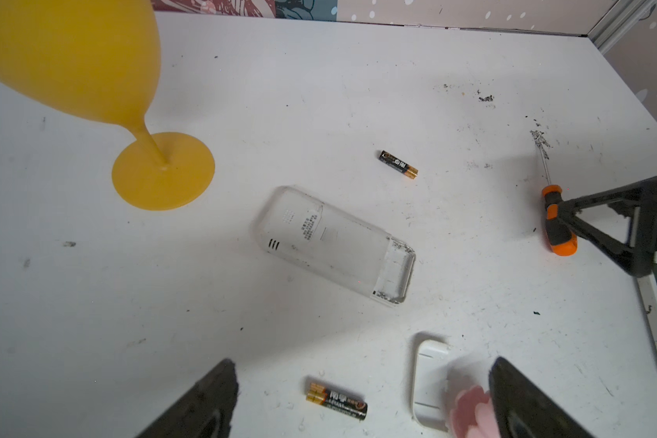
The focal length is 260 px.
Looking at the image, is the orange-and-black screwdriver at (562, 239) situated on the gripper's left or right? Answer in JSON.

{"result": "right"}

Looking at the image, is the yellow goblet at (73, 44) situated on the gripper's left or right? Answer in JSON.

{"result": "left"}

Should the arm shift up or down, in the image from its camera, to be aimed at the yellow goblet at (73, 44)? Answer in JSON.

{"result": "up"}

